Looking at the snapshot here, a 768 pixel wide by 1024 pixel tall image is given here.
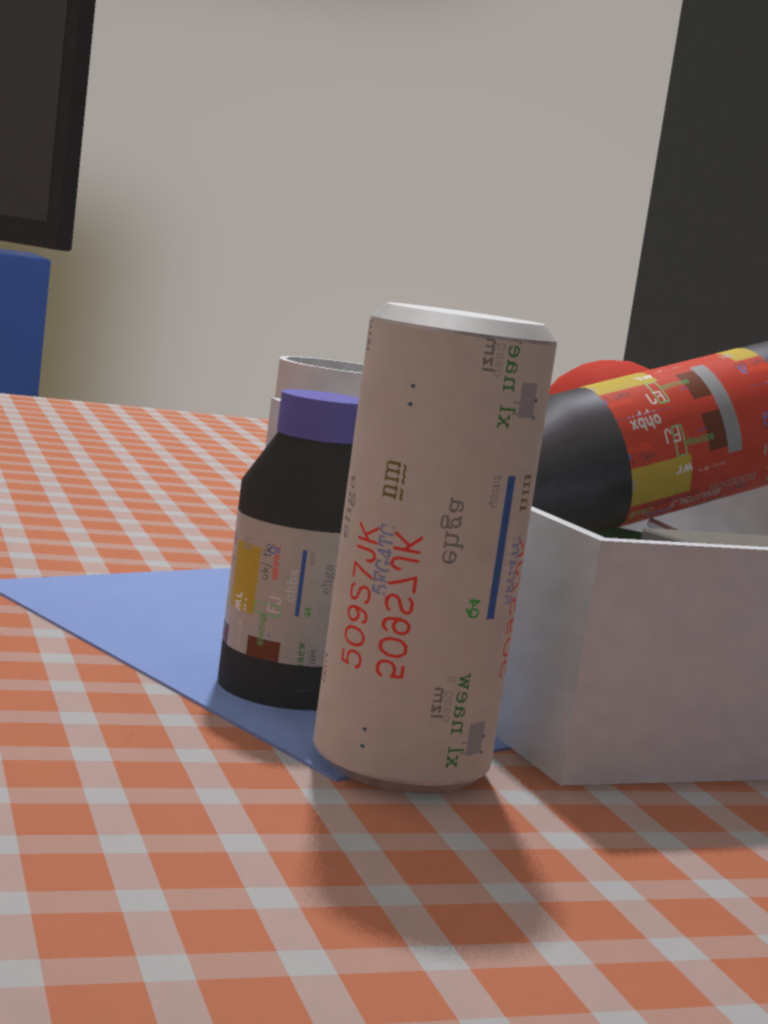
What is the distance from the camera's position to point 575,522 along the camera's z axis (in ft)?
1.780

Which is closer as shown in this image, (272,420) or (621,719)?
(621,719)

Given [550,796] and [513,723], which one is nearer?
[550,796]

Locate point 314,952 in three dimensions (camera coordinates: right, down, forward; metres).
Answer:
(-0.015, 0.094, 0.304)

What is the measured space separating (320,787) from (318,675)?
2.57 inches

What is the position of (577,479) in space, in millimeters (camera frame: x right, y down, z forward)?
(72, -12, 531)

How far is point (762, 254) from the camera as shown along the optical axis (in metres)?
4.907

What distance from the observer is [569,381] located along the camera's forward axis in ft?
2.067

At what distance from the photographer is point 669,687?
1.418 ft

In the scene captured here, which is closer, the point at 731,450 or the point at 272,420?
the point at 731,450

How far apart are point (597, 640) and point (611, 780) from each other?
4.6cm

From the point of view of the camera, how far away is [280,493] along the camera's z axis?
450mm

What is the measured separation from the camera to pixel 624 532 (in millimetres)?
624

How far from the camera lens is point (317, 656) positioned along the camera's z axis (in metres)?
0.458

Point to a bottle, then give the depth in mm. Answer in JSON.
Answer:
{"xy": [656, 441], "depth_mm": 537}

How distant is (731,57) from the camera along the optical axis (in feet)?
16.906

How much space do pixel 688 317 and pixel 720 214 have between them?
0.392m

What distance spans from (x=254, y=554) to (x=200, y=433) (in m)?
0.647
